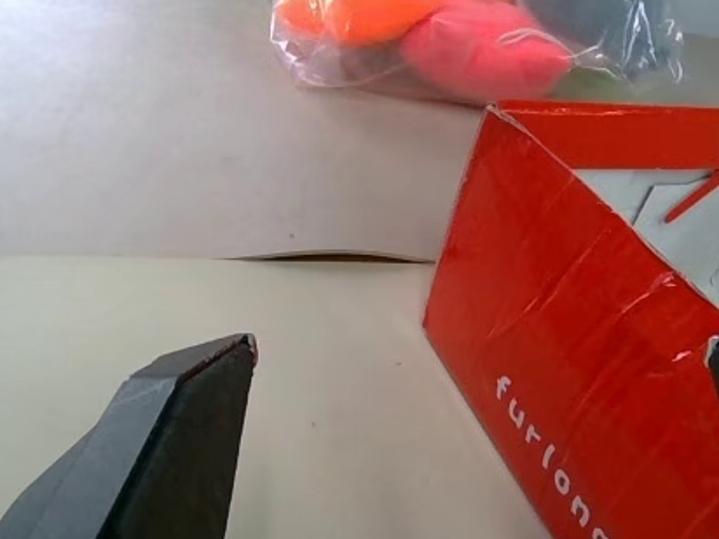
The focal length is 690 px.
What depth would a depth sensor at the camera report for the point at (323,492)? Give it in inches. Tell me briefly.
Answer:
Maybe 7.0 inches.
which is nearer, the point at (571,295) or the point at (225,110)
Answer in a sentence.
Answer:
That's the point at (571,295).
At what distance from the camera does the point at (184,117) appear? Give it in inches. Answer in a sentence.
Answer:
It's 13.1 inches away.
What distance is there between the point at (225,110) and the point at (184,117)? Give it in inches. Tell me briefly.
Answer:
Estimated: 0.9 inches.
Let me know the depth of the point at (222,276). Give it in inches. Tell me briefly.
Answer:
9.5 inches from the camera.
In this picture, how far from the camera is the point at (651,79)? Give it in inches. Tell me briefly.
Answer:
15.1 inches from the camera.
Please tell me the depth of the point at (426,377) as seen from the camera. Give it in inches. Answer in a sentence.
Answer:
The camera is 8.5 inches from the point at (426,377).
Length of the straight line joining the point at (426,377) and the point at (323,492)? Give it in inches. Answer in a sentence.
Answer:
My estimate is 2.2 inches.
